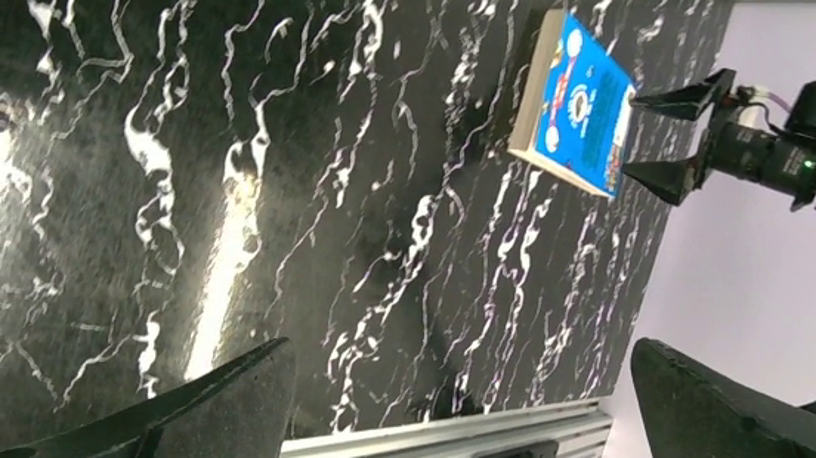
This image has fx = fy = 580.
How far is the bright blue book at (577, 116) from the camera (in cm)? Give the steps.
Real span ≈ 13.7 cm
Opposite edges: (560, 178), (598, 42)
Span in pixels = √((598 − 560)² + (178 − 42)²) = 141 px
Distance = focal length × real span / span in pixels = 580 × 13.7 / 141 = 56.4 cm
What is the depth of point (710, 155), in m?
0.643
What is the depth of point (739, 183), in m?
0.888
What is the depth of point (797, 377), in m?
0.825
